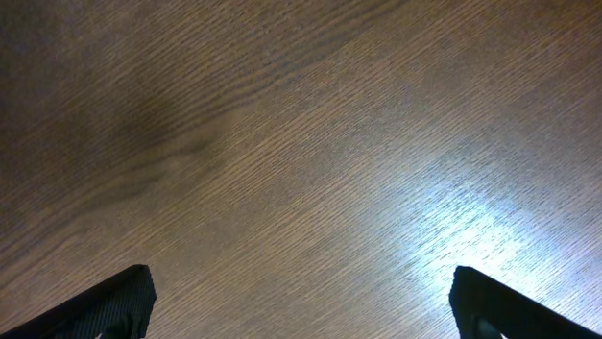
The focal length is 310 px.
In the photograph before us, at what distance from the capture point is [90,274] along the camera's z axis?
0.675 ft

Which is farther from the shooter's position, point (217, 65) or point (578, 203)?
point (578, 203)

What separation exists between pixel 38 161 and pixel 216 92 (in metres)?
0.123

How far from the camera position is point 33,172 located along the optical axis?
198mm

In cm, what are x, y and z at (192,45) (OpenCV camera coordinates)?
(-7.0, -8.0, 19.8)

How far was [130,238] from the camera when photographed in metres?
0.206

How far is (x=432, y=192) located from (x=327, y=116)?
0.090 metres

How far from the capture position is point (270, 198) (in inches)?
8.26

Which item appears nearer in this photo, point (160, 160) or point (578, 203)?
point (160, 160)

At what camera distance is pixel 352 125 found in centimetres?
20.9

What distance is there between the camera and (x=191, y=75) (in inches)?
7.86

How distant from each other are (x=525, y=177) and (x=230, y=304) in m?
0.226

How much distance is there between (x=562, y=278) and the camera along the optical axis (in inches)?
9.04

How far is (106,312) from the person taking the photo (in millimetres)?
73

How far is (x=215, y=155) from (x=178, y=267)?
3.16 inches

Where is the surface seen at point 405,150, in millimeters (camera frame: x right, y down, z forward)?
(72, -13, 213)

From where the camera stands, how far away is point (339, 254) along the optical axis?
21.6 centimetres

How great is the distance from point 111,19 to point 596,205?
0.357 meters

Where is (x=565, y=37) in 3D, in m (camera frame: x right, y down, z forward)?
(0.183, -0.091, 0.214)

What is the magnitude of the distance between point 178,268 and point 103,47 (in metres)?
0.151
